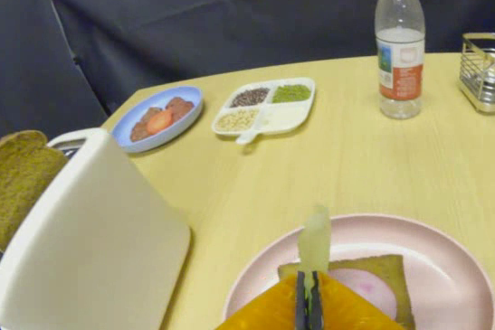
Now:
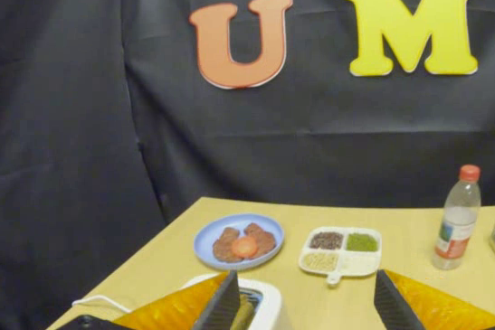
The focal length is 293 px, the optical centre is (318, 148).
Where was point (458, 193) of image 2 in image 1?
[388, 5]
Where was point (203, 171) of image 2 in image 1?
[139, 67]
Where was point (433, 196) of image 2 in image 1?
hidden
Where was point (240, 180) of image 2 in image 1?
[172, 62]
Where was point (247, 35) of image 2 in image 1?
out of view
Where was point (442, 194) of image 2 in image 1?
hidden
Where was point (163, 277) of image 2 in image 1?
hidden
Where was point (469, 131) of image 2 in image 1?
out of view
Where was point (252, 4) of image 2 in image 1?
out of view
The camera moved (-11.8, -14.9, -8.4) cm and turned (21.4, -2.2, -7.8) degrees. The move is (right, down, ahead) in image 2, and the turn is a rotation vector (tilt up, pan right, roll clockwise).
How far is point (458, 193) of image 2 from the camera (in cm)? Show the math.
Match in image 1: (388, 5)
Lens distortion: too large to triangulate
Depth by eye ≈ 43.6 cm
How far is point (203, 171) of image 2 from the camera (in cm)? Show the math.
Match in image 1: (139, 67)
Lens distortion: too large to triangulate
Depth by eye ≈ 91.9 cm
